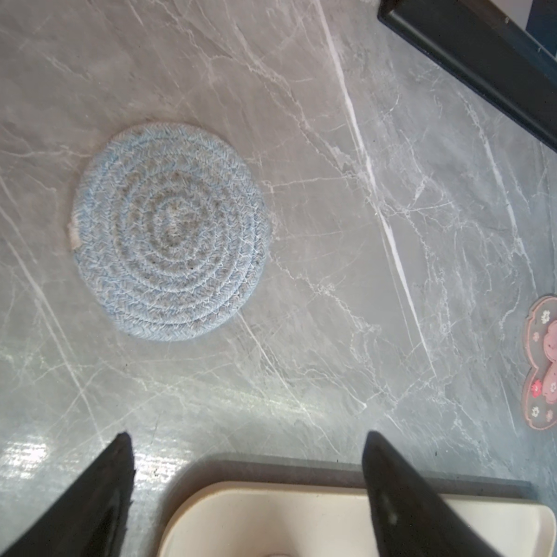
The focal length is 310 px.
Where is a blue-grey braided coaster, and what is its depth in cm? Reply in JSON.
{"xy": [170, 231], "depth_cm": 16.7}
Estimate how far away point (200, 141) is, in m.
0.169
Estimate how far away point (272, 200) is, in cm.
19.2
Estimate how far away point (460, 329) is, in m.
0.256
